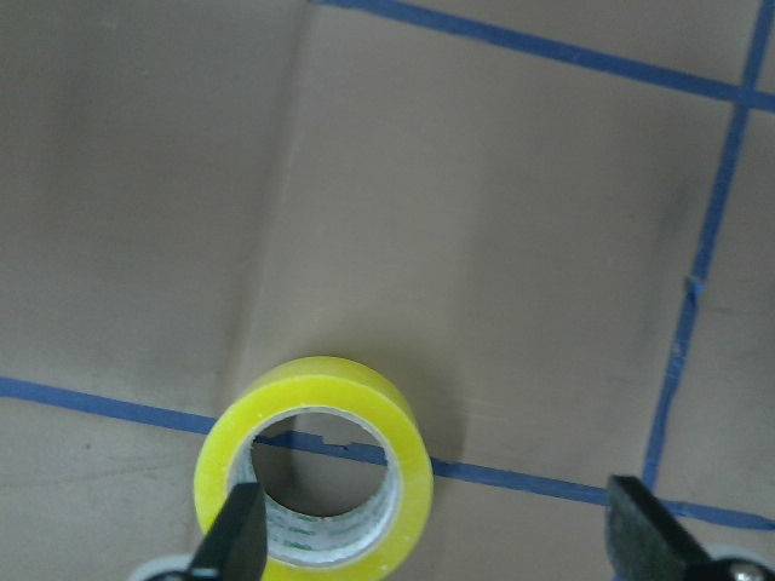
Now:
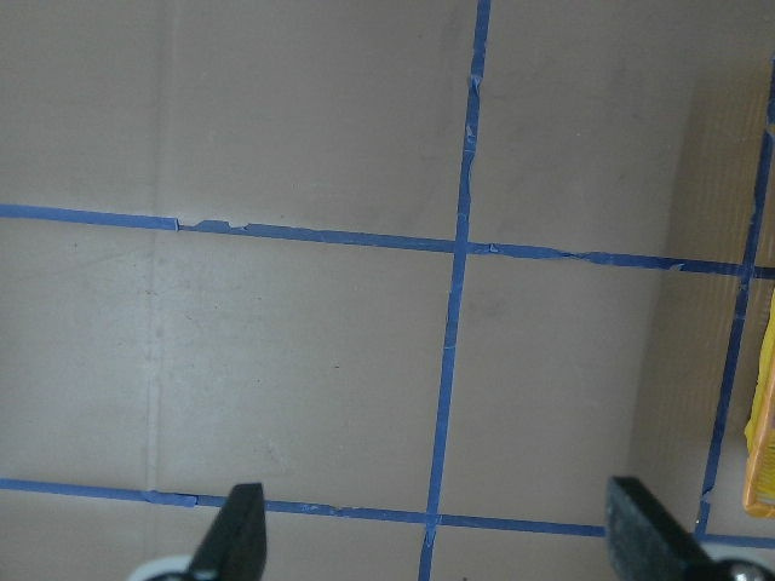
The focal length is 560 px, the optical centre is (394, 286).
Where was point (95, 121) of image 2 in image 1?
[150, 273]
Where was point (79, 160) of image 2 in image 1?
[116, 325]
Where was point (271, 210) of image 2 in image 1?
hidden
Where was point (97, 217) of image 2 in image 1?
[130, 409]
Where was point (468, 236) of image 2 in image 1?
[656, 490]
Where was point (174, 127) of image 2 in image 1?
[267, 296]
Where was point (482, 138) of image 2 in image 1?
[693, 361]
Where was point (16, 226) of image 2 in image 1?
[3, 409]
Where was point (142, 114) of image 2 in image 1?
[222, 271]
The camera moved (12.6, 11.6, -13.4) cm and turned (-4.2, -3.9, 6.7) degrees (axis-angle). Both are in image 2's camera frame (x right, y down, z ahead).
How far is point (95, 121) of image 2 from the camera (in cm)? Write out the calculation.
Same point in image 1: (150, 273)
Lens distortion: small
With the camera's turn undone = (150, 273) rotated by (4.2, 3.9, -6.7) degrees = (191, 259)
Parallax in y = 259 − 121 = 138 px
Pixels from centre = 259 − 286 = -27 px
Depth = (focal length × move down − pixels from centre × move ahead) ÷ parallax = (560 × 11.6 − (-27) × (-13.4)) ÷ 138 = (6496 − 361.8) ÷ 138 = 6134.2 ÷ 138 = 44.5 cm
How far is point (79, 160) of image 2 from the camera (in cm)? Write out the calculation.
Same point in image 1: (116, 325)
Lens distortion: small
With the camera's turn undone = (116, 325) rotated by (4.2, 3.9, -6.7) degrees = (167, 312)
Parallax in y = 312 − 160 = 152 px
Pixels from centre = 312 − 286 = 26 px
Depth = (focal length × move down − pixels from centre × move ahead) ÷ parallax = (560 × 11.6 − 26 × (-13.4)) ÷ 152 = (6496 − (-348.4)) ÷ 152 = 6844.4 ÷ 152 = 45.0 cm
